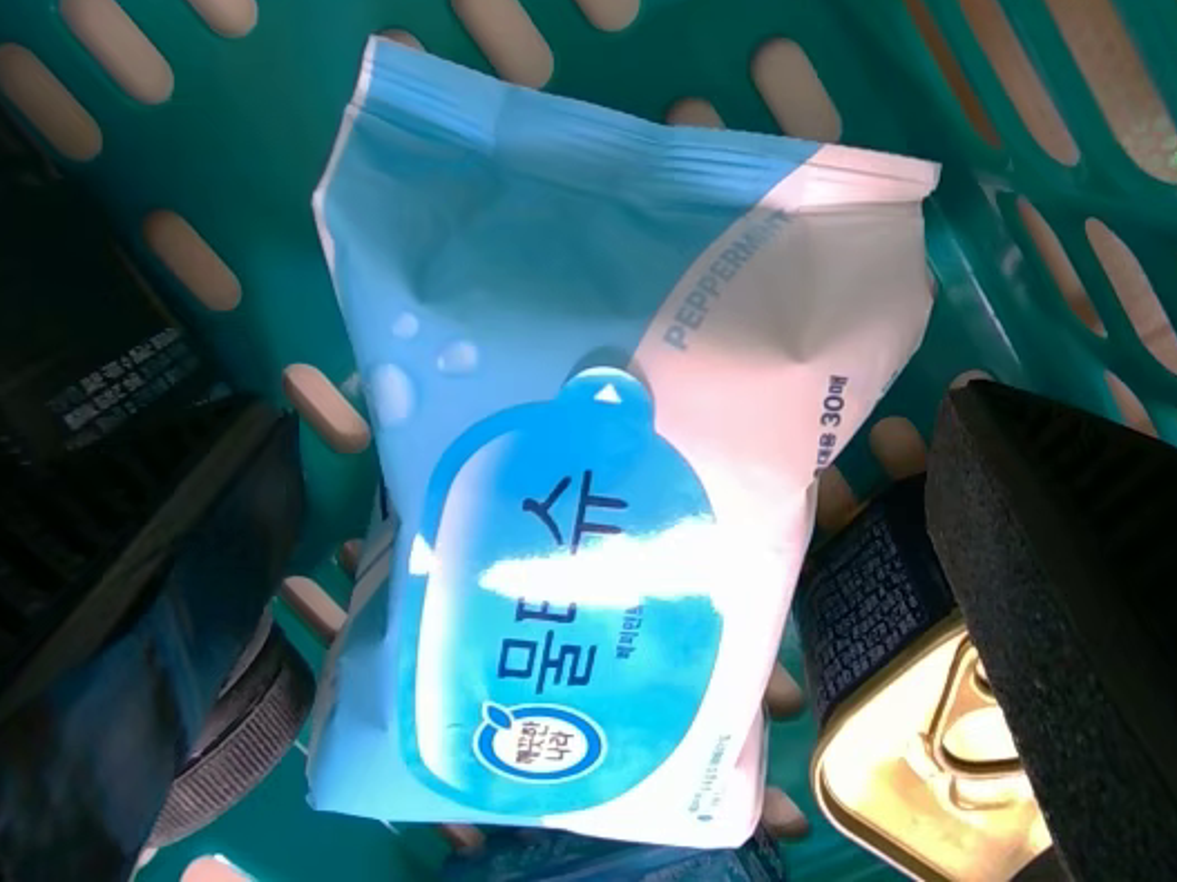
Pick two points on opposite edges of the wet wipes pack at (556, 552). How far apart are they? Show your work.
True size ≈ 11.8 cm
Endpoints: (497, 824), (651, 124)
Apparent size = √((651 − 497)² + (824 − 124)²) = 717 px
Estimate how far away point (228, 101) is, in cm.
15.2
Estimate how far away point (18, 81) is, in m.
0.149
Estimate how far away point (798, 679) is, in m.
0.201
